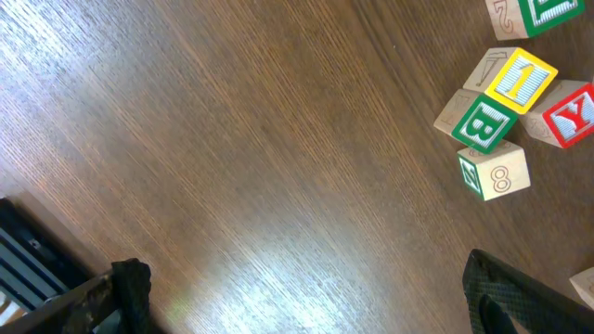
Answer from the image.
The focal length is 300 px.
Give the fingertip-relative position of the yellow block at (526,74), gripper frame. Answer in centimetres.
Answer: 13.6 cm right, 4.4 cm up, 11.2 cm forward
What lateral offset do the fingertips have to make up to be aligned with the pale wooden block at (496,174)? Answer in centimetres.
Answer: 13.2 cm right
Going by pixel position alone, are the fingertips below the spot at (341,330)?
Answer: Nope
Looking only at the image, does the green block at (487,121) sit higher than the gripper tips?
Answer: Yep
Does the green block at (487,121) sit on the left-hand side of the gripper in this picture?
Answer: Nope
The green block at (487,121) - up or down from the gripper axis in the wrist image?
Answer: Up
